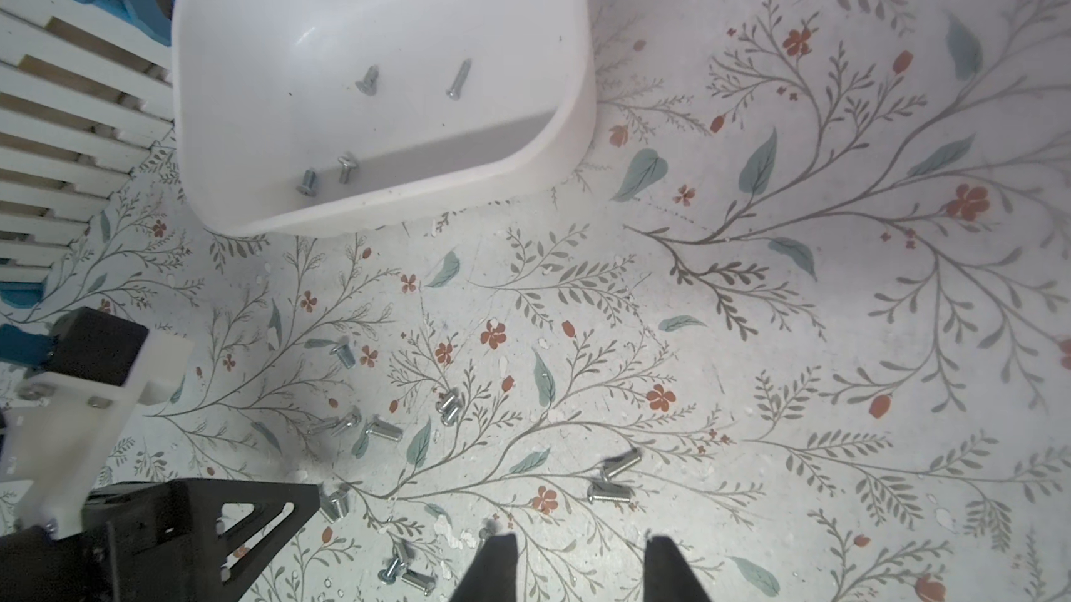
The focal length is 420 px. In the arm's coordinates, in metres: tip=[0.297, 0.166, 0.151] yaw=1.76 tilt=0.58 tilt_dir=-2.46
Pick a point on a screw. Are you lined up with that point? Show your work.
Screw: at (464, 71)
Spot straight below the gripper: (657, 434)
Gap right in the image ≈ -0.116 m
Gap up in the image ≈ 0.202 m
Image right, in the arm's axes = (cos(yaw), sin(yaw)) = (cos(1.76), sin(1.76)) = (-0.188, 0.982)
Image up, in the arm's axes = (-sin(yaw), cos(yaw)) = (-0.982, -0.188)
Move = gap right · image right + gap up · image up = -0.116 · (-0.188, 0.982) + 0.202 · (-0.982, -0.188) = (-0.177, -0.152) m
New position = tip + move = (0.297, 0.166) + (-0.177, -0.152) = (0.120, 0.014) m
Distance to move = √((-0.177)² + (-0.152)²) = 0.233 m
Lined up (within 0.02 m)? 0.233 ≥ 0.02, so no
